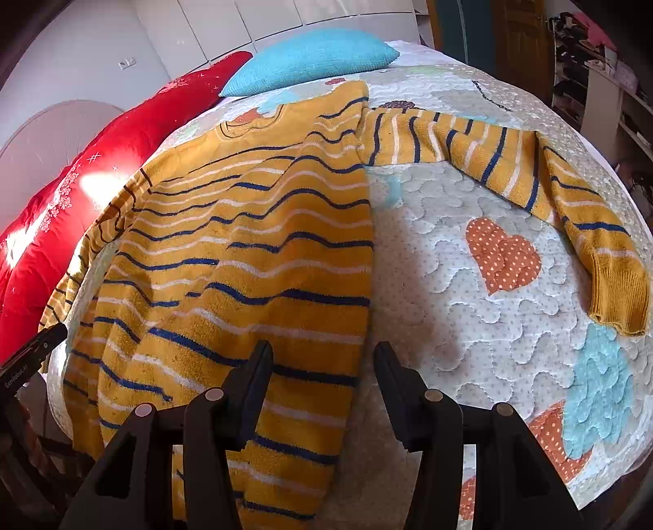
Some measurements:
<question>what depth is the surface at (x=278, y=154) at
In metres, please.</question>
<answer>0.240 metres.</answer>
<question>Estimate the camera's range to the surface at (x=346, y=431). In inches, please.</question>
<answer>4.2 inches.</answer>
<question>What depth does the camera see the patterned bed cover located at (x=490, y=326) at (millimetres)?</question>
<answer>110 millimetres.</answer>
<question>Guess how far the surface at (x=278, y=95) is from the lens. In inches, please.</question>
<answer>16.0 inches.</answer>
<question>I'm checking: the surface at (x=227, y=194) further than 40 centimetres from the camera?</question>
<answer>No.</answer>
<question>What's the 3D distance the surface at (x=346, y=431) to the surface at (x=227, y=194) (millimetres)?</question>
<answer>222 millimetres.</answer>
